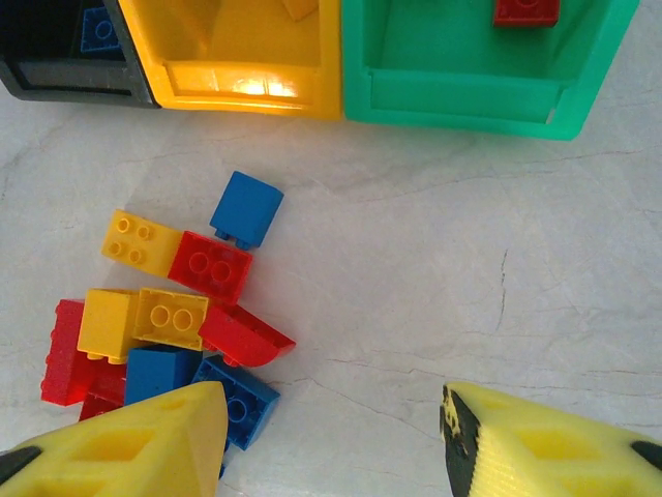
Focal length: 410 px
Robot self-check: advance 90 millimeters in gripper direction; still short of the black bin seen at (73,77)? yes
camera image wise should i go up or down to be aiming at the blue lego Direction: up.
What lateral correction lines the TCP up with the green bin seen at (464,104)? It comes to 69 millimeters right.
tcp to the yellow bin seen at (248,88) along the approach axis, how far Approximately 182 millimeters.
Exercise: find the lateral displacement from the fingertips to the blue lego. My estimate is 162 millimeters left.
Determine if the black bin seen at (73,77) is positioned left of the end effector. yes
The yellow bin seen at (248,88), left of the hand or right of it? Left!
